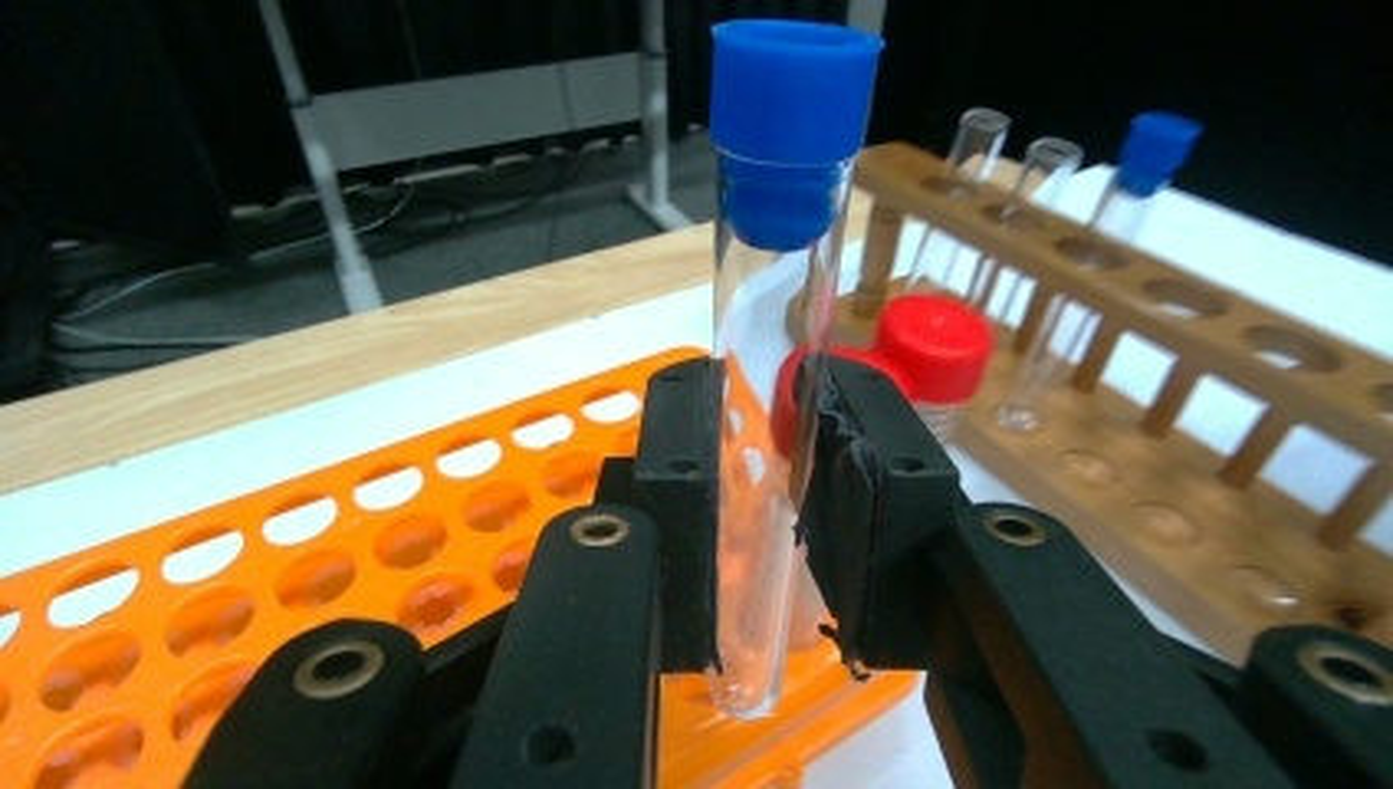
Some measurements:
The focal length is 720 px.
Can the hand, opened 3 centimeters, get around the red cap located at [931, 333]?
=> Yes
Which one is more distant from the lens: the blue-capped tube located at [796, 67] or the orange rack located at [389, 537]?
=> The orange rack
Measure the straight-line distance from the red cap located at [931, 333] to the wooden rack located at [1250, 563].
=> Roughly 17.0 centimeters
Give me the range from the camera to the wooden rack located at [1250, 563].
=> Roughly 21.7 centimeters
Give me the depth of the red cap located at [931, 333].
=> Roughly 12.5 centimeters
